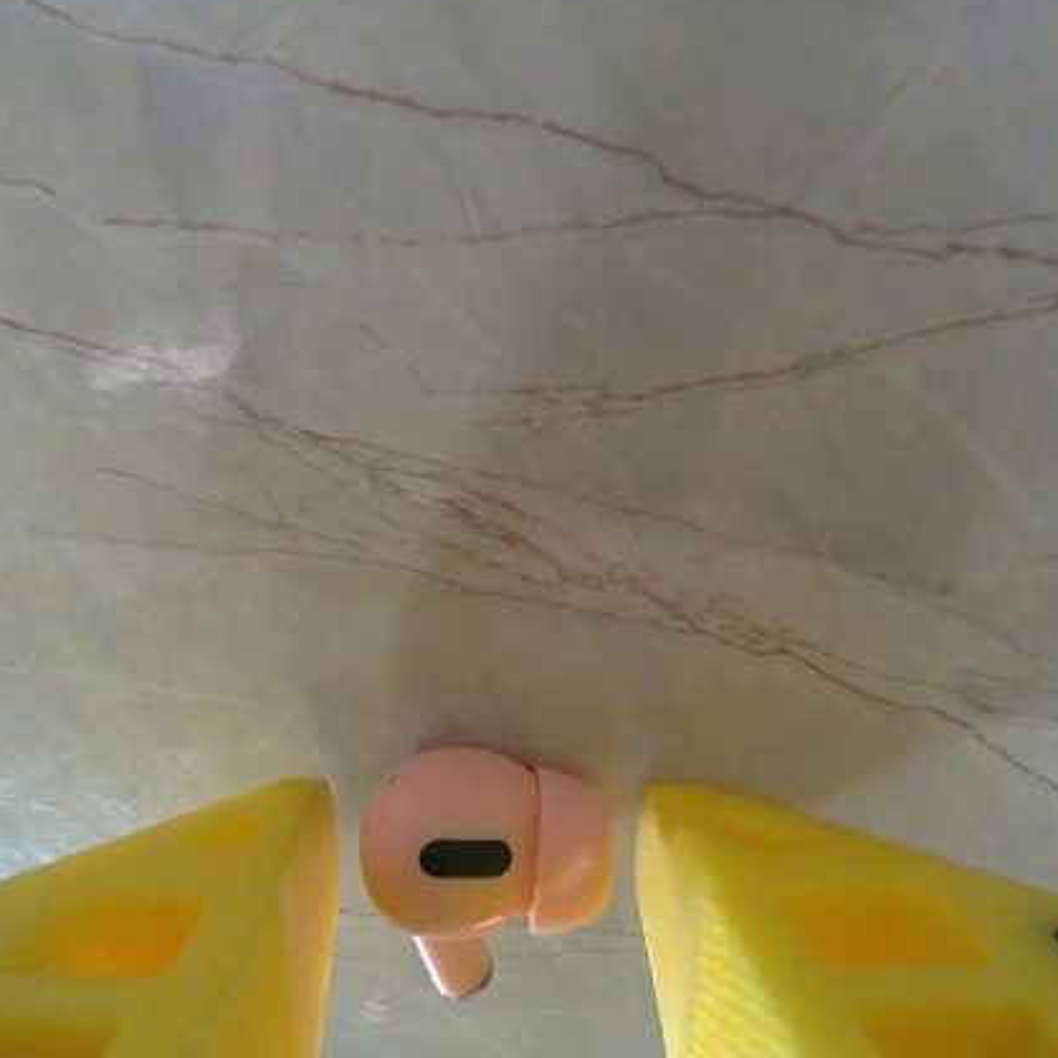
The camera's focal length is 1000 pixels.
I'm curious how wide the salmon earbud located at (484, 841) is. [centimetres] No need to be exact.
about 2 cm
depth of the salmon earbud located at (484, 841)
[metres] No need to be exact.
about 0.08 m
